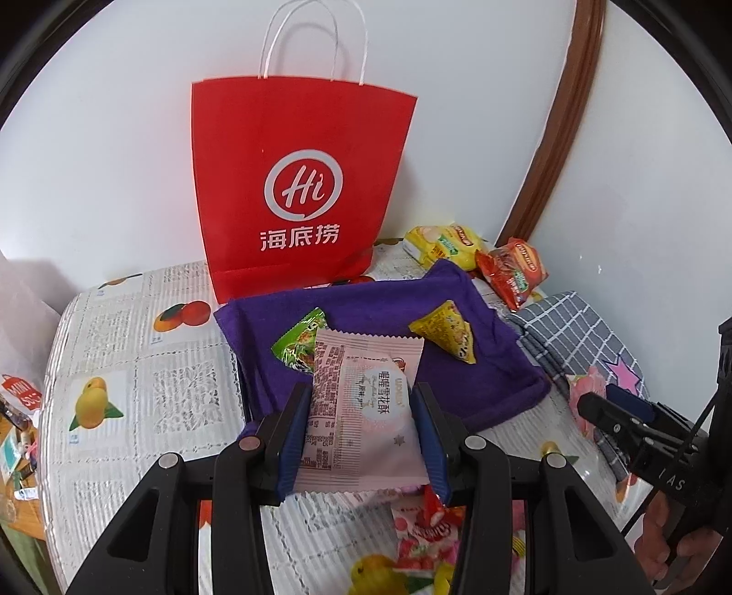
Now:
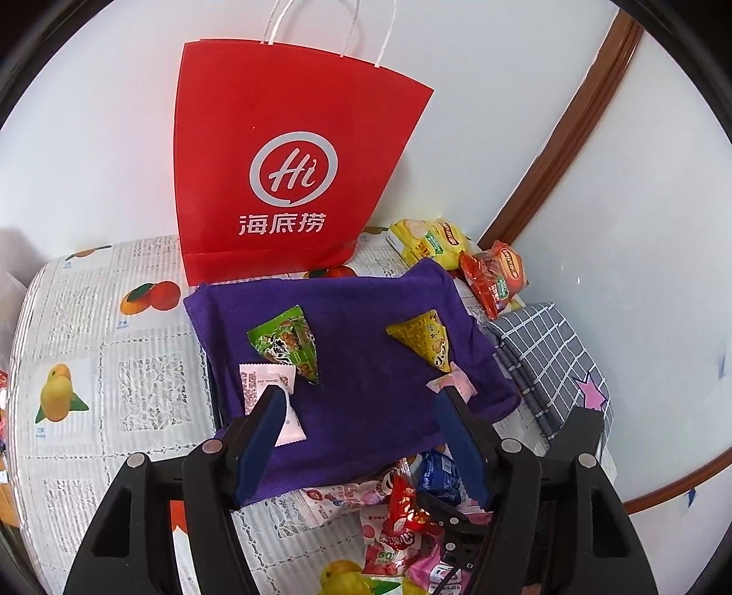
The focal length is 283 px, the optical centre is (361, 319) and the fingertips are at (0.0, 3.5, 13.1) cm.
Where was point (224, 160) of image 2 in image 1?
[240, 183]
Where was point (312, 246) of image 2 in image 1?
[330, 257]
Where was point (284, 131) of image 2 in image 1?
[290, 151]
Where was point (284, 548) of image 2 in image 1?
[314, 542]
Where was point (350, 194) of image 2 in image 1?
[359, 203]
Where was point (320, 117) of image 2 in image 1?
[320, 135]
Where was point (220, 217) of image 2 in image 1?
[242, 235]
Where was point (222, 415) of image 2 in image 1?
[252, 414]
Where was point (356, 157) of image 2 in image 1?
[358, 168]
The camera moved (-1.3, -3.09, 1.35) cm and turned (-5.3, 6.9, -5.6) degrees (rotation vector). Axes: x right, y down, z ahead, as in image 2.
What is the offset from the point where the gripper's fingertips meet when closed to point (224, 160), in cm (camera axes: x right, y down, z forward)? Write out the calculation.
Same point in image 1: (240, 183)
Lens distortion: too large to triangulate
Depth by eye: about 19.2 cm
Right of the camera: about -11.7 cm
Down from the camera: about -13.5 cm
Offset = (right, down, depth) - fingertips = (-11.7, -13.5, 19.2) - (0.0, 3.5, 13.1) = (-11.7, -17.0, 6.1) cm
Between the fingers? no
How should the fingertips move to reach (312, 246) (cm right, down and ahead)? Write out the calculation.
Same point in image 1: (330, 257)
Lens distortion: small
Without the rotation = (330, 257) rotated by (5.3, -6.9, 5.6) degrees = (302, 223)
Shift in y = 223 - 246 = -23 px
Pixels from centre = 223 - 319 = -96 px
Depth = (focal length * move down - pixels from centre * move ahead) / shift = (283 * (-3.09) - (-96) * 1.35) / (-23) = (-874.47 - (-129.6)) / (-23) = -744.87 / (-23) = 32.4 cm
Right of the camera: about -5.8 cm
Down from the camera: about -8.5 cm
Offset = (right, down, depth) - fingertips = (-5.8, -8.5, 32.4) - (0.0, 3.5, 13.1) = (-5.8, -12.0, 19.3) cm
Between the fingers? no
